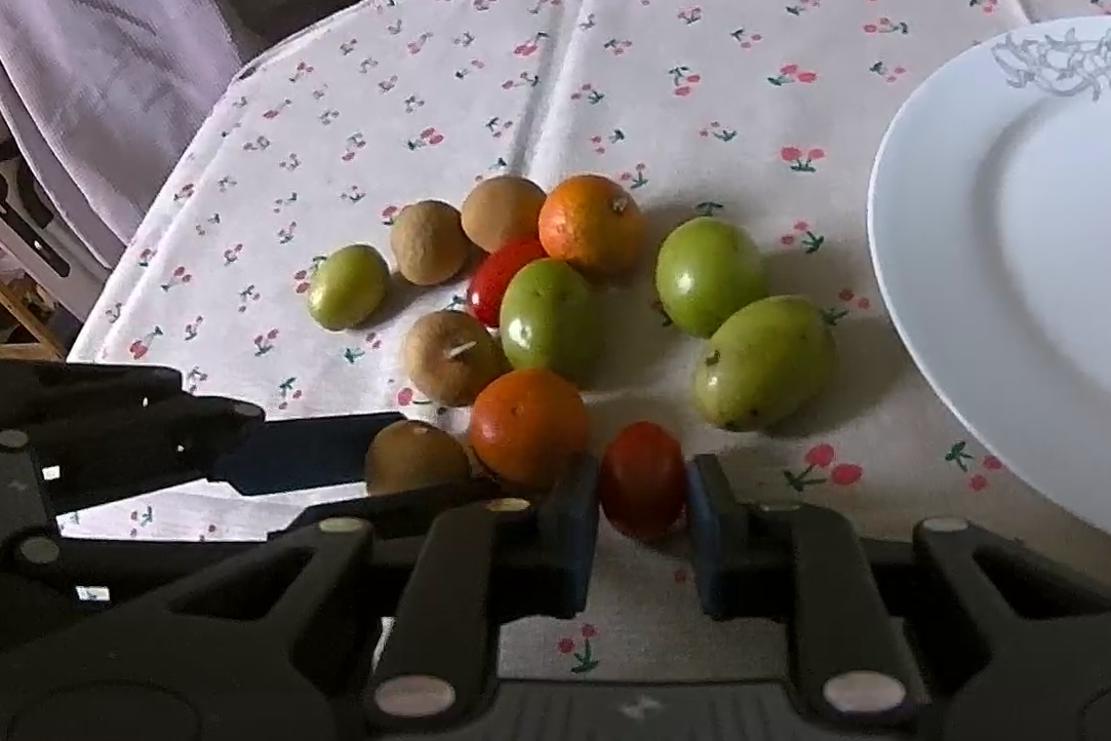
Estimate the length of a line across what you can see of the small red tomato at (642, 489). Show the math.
Real span ≈ 2.3 cm
Endpoints: (642, 421), (642, 540)
Span in pixels = 540 − 421 = 119 px
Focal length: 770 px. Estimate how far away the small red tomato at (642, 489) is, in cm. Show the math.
Depth = focal length × real span / span in pixels = 770 × 2.3 / 119 = 14.9 cm
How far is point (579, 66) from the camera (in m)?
0.32
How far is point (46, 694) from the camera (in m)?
0.04
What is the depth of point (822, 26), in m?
0.29
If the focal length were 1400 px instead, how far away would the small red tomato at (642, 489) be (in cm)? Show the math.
Depth = focal length × real span / span in pixels = 1400 × 2.3 / 119 = 27.1 cm
